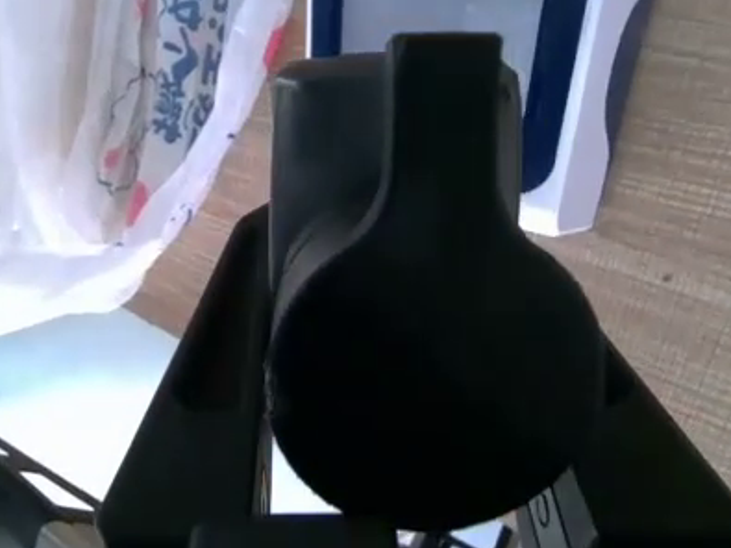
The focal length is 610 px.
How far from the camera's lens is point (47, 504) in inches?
17.61

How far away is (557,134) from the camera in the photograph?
0.531 ft

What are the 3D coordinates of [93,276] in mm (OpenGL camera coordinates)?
(-126, -1, -271)

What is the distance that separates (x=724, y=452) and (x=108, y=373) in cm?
172.4

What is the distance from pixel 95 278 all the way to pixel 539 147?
0.672 feet

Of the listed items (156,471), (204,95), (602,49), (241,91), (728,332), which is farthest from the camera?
(204,95)

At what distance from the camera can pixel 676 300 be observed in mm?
210

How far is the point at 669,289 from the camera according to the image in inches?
8.27

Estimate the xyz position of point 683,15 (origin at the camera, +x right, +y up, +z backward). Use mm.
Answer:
(98, 80, -192)

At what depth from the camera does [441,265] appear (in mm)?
63

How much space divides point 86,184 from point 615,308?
11.50 inches

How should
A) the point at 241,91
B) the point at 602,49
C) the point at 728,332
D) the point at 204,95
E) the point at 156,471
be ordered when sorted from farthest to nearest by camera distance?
1. the point at 204,95
2. the point at 241,91
3. the point at 728,332
4. the point at 602,49
5. the point at 156,471

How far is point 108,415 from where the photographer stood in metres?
1.72

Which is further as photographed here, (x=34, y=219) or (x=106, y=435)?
(x=106, y=435)

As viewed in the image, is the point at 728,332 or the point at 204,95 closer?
the point at 728,332

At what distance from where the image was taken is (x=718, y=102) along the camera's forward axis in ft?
0.63

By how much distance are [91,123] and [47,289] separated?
0.12 metres

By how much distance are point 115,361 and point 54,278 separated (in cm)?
150.0

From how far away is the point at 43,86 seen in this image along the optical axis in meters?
0.34

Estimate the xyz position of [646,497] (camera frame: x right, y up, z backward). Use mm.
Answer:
(33, -26, -75)

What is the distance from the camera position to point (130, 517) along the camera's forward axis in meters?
0.07

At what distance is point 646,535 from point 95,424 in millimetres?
1945

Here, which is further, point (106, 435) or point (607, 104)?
point (106, 435)
